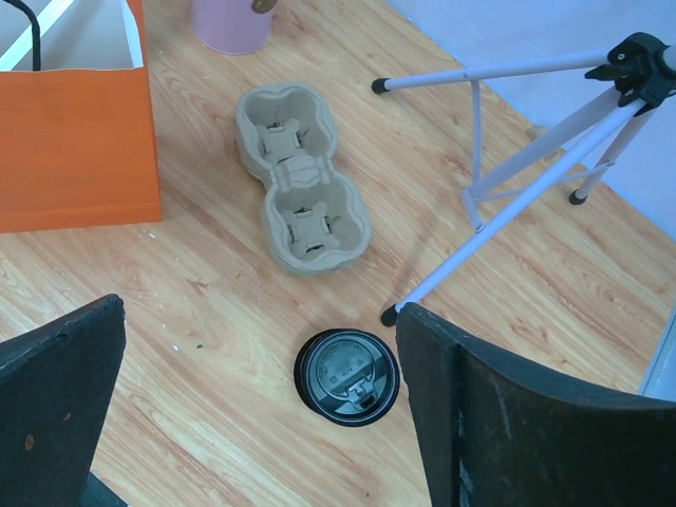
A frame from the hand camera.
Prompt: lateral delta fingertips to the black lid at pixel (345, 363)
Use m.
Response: right 0.073

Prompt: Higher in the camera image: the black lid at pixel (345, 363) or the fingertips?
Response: the fingertips

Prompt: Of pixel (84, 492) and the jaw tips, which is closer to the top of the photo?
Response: the jaw tips

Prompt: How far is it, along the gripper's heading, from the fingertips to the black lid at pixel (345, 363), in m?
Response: 0.119

